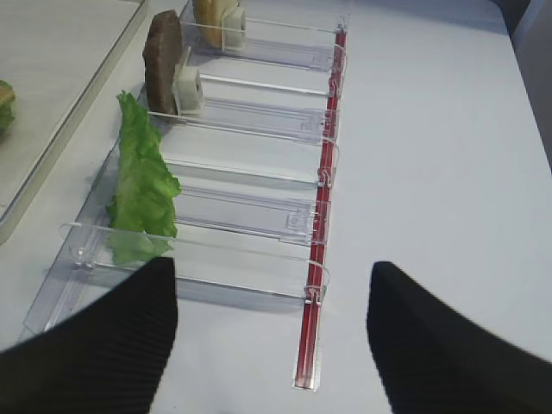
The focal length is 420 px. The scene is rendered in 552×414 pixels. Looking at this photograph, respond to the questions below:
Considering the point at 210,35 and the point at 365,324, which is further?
the point at 210,35

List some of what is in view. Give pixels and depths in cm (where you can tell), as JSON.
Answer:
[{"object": "clear holder rack", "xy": [259, 225]}, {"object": "meat patty", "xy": [162, 61], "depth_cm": 32.7}, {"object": "tabletop", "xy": [448, 155], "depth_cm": 39.0}, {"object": "lettuce", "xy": [142, 185], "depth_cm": 26.6}]

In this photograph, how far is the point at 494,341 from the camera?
0.078 m

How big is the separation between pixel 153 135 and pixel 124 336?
0.617 feet

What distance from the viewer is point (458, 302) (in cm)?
30.4

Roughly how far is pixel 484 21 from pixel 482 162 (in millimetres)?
245

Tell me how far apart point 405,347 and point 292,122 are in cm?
32.9

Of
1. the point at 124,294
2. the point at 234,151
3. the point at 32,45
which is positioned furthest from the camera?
the point at 32,45

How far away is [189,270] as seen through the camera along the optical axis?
308mm

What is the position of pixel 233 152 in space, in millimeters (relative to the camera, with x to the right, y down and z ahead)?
(-41, -38, 379)

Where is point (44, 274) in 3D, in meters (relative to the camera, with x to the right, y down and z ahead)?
(-0.166, 0.057, 0.301)

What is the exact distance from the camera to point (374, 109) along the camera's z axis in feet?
1.384

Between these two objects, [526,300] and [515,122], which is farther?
[515,122]

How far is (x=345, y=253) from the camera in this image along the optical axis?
1.061 feet

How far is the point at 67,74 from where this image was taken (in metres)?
0.424

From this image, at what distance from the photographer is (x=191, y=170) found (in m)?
0.364

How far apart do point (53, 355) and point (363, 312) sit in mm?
254

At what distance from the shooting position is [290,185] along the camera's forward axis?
360 millimetres
